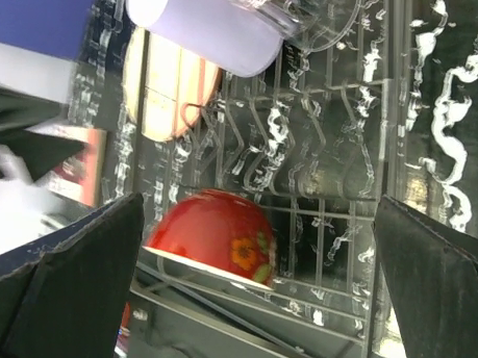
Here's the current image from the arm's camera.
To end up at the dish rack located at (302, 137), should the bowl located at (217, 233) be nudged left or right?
Right.

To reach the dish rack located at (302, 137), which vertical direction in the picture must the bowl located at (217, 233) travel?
Up.

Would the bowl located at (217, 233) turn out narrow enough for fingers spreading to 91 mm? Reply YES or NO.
YES.

